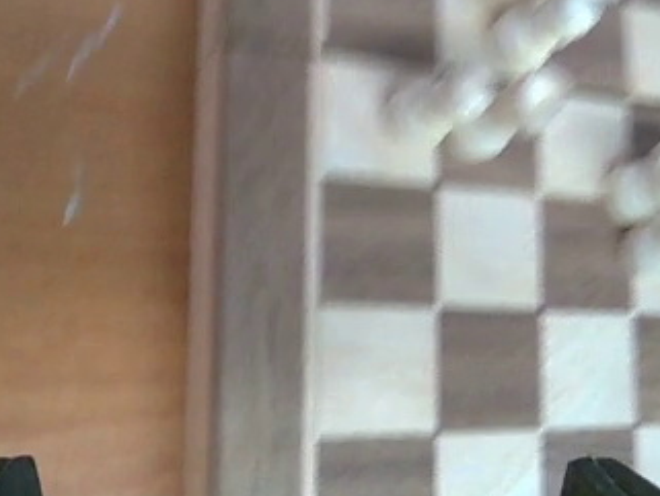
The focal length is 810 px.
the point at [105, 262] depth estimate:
19.0 cm
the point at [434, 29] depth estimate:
20.2 cm
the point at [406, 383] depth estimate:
19.1 cm
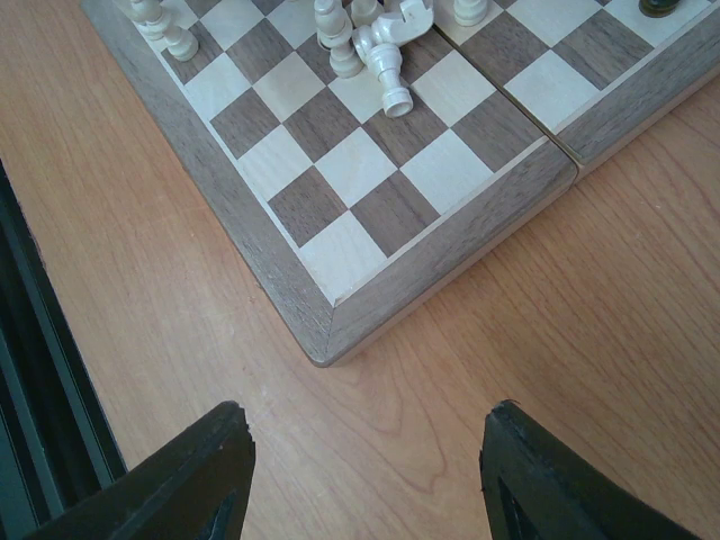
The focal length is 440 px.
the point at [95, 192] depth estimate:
27.6 cm
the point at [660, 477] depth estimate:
17.8 cm
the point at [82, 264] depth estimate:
26.6 cm
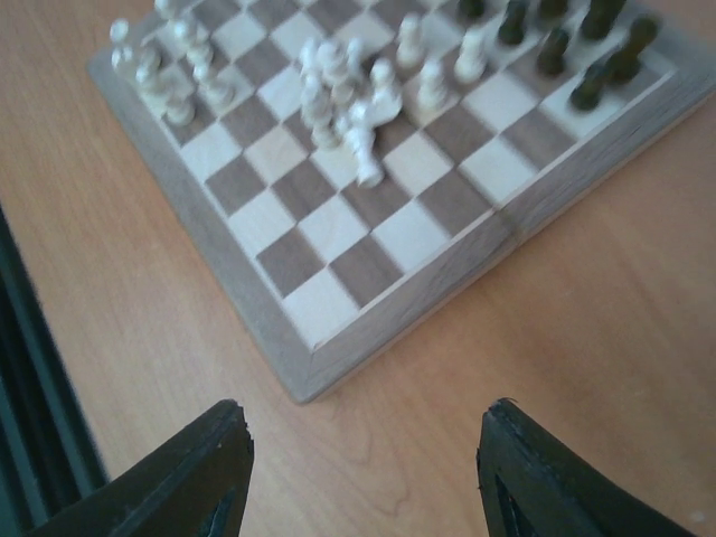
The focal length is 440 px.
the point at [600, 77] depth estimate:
21.5 cm
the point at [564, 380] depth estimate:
22.5 cm
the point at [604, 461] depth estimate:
21.3 cm
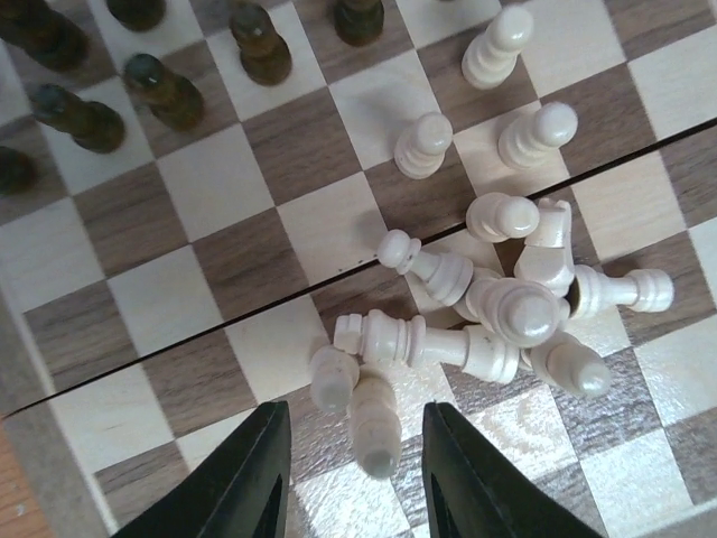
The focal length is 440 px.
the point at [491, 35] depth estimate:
11.9 cm
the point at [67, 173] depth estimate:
14.3 cm
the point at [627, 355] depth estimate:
14.5 cm
